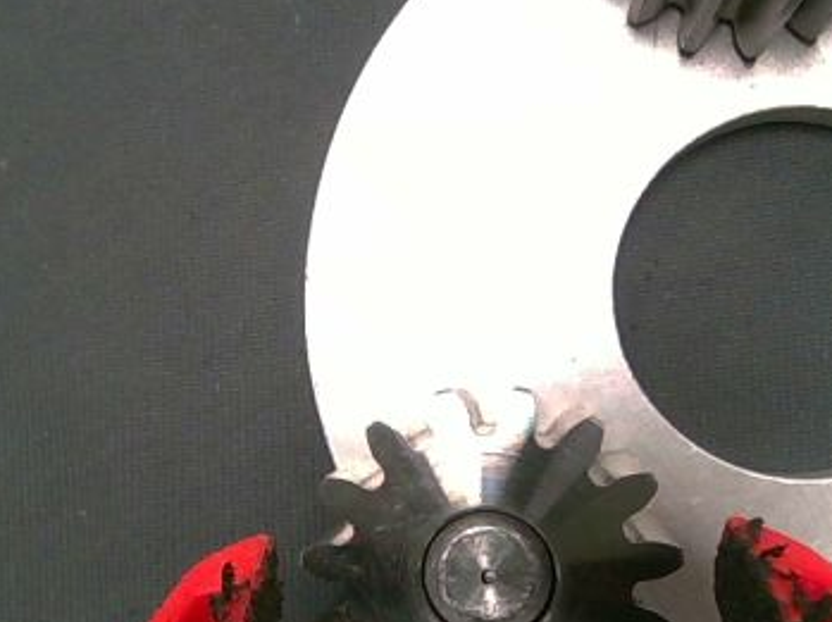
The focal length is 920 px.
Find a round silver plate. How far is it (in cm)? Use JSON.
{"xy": [513, 117], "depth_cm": 13.2}
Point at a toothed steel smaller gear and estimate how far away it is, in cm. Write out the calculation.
Location: (487, 565)
Endpoints: (339, 604), (673, 546)
Size in pixels = sqrt((673 - 339)^2 + (604 - 546)^2) = 339 px
True size ≈ 3.6 cm
Depth = focal length * true size / size in pixels = 920 * 3.6 / 339 = 9.8 cm
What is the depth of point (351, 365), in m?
0.131
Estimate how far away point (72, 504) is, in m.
0.141
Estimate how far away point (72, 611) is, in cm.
14.0
